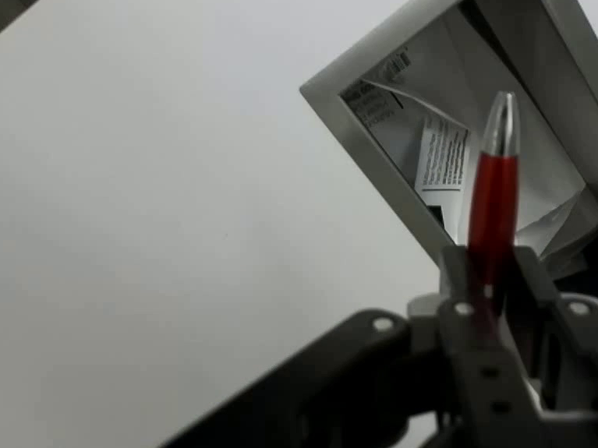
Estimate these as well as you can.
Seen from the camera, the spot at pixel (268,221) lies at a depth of 368 millimeters.
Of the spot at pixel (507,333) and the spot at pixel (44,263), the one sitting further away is the spot at pixel (44,263).
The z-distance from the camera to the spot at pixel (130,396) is 413 millimeters.
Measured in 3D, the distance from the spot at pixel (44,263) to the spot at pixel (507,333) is 309 millimeters.
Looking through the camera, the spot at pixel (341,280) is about 383 millimeters away.
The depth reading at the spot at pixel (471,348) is 103 millimeters.
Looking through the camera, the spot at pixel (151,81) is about 339 millimeters away.
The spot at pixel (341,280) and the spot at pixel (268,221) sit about 63 millimeters from each other.
